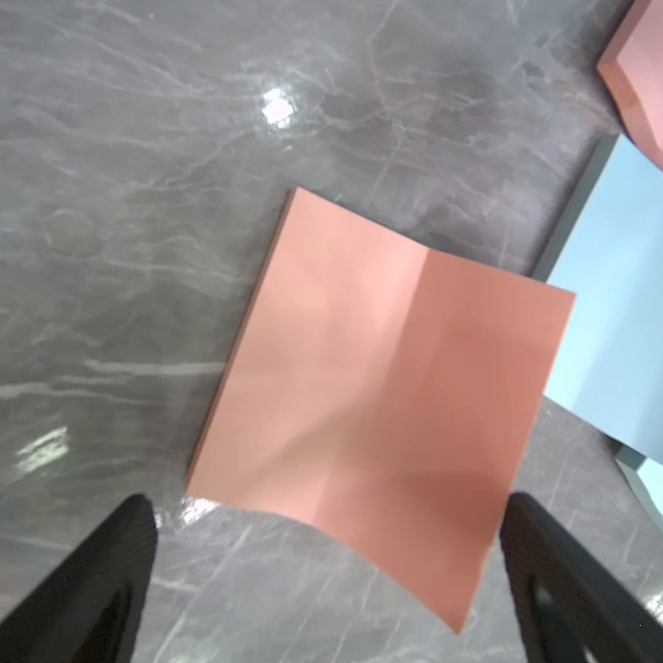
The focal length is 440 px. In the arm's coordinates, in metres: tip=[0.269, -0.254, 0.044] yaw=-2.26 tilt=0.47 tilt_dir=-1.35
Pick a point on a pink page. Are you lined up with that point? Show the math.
Pink page: at (378, 399)
Where the gripper would land: (306, 462)
Offset right in the image ~ 0.019 m
Offset up in the image ~ 0.014 m
Image right, in the arm's axes = (cos(yaw), sin(yaw)) = (cos(-2.26), sin(-2.26)) = (-0.636, -0.772)
Image up, in the arm's axes = (-sin(yaw), cos(yaw)) = (0.772, -0.636)
Move = offset right * image right + offset up * image up = 0.019 * (-0.636, -0.772) + 0.014 * (0.772, -0.636) = (-0.001, -0.024) m
Goal = tip + move = (0.269, -0.254) + (-0.001, -0.024) = (0.268, -0.278) m
Distance to move = sqrt((-0.001)**2 + (-0.024)**2) = 0.024 m
Lined up (within 0.02 m)? 0.024 >= 0.02, so no
